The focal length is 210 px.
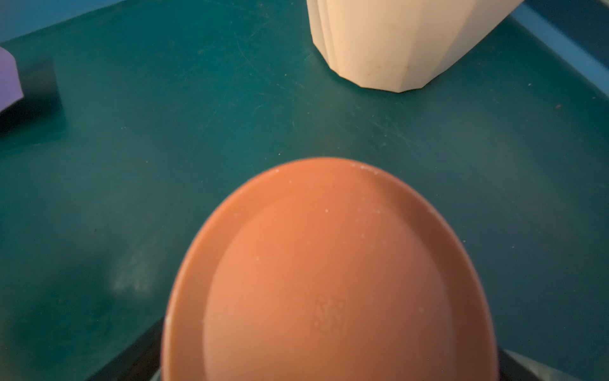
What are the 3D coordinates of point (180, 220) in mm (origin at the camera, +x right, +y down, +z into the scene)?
(-98, 31, 167)

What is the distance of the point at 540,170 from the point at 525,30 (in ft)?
0.546

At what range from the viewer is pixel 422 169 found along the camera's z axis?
0.184m

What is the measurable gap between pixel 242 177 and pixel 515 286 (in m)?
0.220

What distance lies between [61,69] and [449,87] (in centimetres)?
39.1

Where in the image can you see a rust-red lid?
(330, 271)

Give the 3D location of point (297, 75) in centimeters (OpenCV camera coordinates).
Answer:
(-0.8, -9.6, 21.6)

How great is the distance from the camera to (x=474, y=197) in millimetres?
177

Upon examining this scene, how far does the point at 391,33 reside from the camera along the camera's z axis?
150mm

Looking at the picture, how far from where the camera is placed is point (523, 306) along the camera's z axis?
0.495 feet

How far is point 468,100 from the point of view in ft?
0.683

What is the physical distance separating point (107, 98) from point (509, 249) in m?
0.369

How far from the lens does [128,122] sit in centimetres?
19.5

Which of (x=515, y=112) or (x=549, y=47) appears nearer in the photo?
(x=515, y=112)

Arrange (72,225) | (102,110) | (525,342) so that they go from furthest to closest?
(102,110), (72,225), (525,342)

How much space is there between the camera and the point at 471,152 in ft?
0.625

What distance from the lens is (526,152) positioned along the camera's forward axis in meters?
0.191

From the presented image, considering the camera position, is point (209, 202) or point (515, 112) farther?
point (515, 112)
